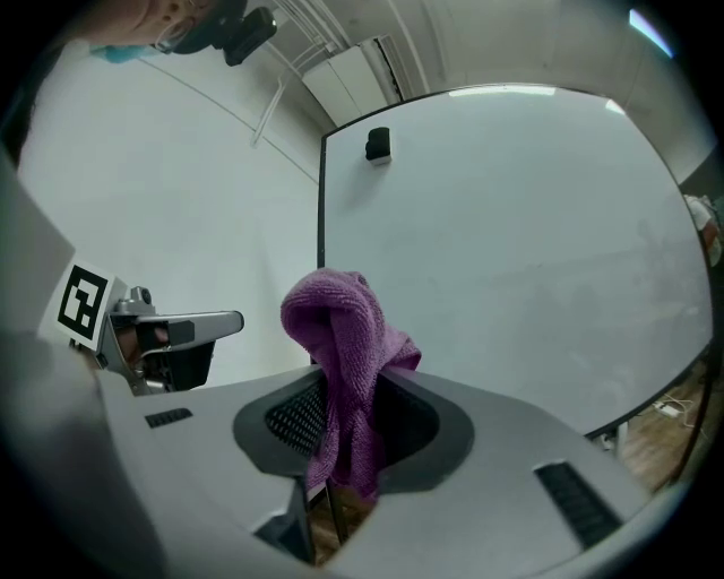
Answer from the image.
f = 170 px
depth from camera for point (264,210) -> 0.727 metres
how far past point (358,345) is point (239,377), depth-wise -> 0.427 metres
So which is further, point (217,262) or point (293,281)? -> point (293,281)
